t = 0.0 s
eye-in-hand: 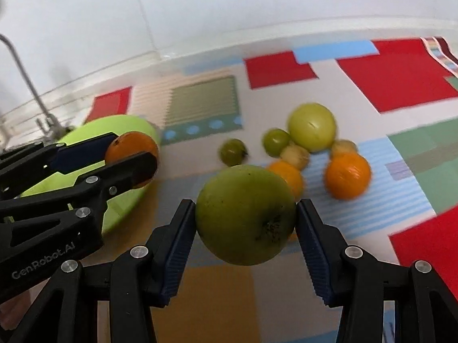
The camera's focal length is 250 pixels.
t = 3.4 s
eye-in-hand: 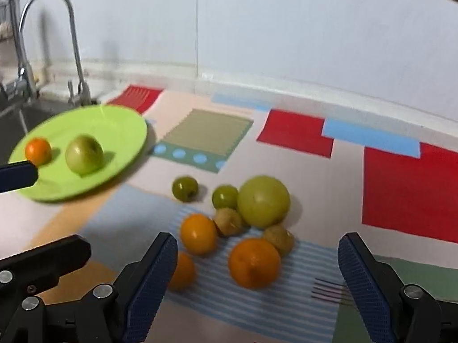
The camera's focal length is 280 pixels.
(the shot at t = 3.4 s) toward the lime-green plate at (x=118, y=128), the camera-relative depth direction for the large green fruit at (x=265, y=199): farther
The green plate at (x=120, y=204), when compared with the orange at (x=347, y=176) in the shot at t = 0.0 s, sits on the left.
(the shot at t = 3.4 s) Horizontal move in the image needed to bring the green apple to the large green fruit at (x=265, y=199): right.
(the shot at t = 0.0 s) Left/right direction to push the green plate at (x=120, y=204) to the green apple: right.
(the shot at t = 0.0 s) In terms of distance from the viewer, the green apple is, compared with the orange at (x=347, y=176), closer.
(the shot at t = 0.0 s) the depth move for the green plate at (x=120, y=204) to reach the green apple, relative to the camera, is closer
